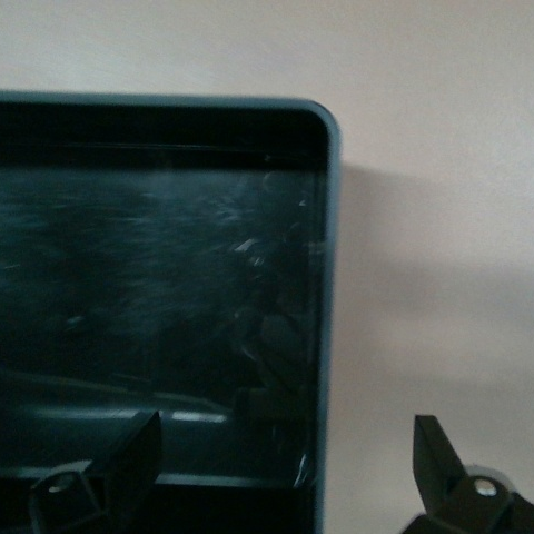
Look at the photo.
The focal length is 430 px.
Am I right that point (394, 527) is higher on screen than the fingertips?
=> No.
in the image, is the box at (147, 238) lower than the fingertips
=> No.
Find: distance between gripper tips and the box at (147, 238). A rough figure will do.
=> Looks like 16cm.
